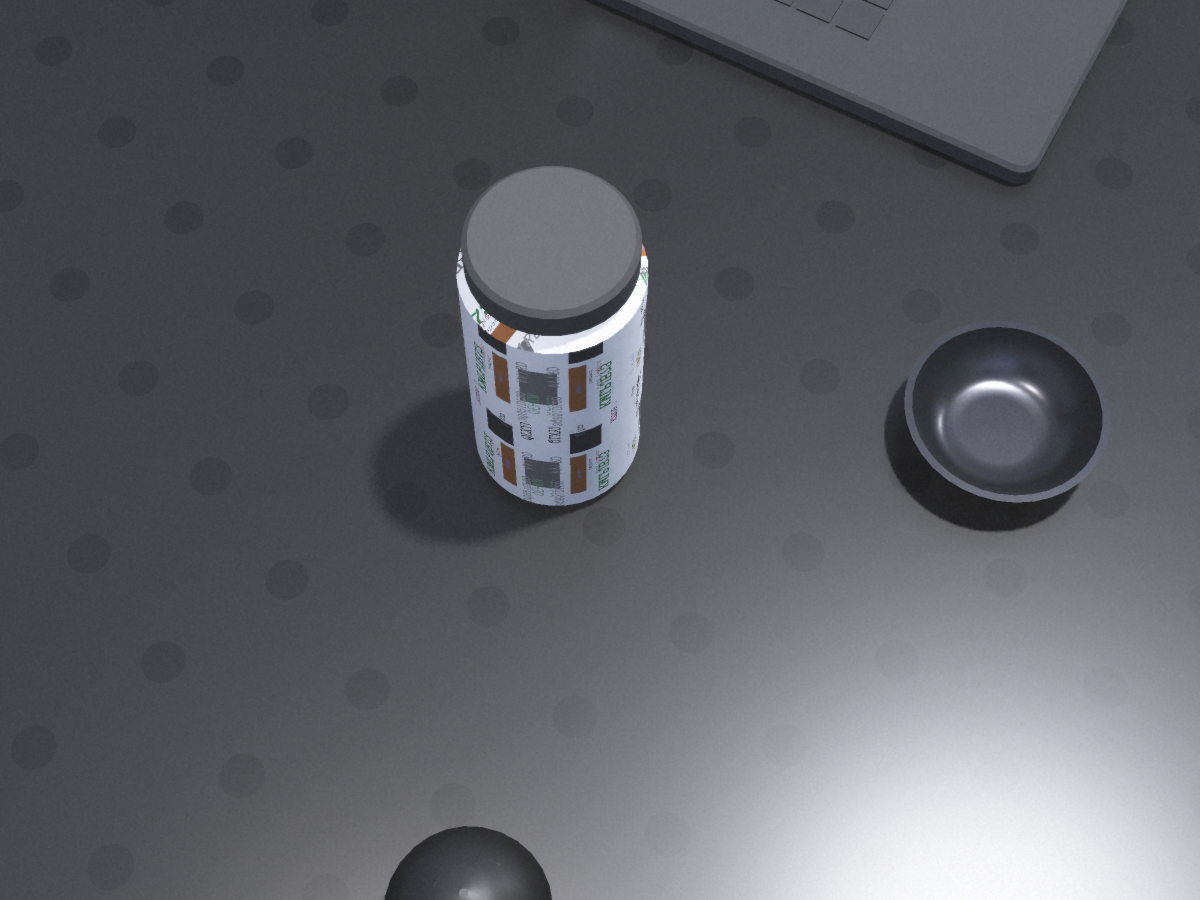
Query: Camera-to-jar seen at <554, 332> range in cm? A rough figure will do.
Result: 60 cm
Query: Camera-to-bowl seen at <1007, 411> range in cm? A rough figure will do.
Result: 73 cm
Query: Camera-to-surface at <498, 383> range in cm? A rough figure will do.
Result: 63 cm
Query: Camera-to-surface at <1128, 105> range in cm? A rough figure will do.
Result: 80 cm
Query: Camera-to-surface at <1154, 202> range in cm? A rough figure will do.
Result: 78 cm
Query: Camera-to-surface at <874, 179> range in cm? A rough figure will do.
Result: 79 cm
Query: What's the 3D distance the jar seen at <554, 332> to the surface at <1128, 105> in cm? A rough figure will do.
Result: 34 cm
Query: Quick one: the surface at <465, 309> or the surface at <1016, 103>, which is farther out from the camera?
Result: the surface at <1016, 103>
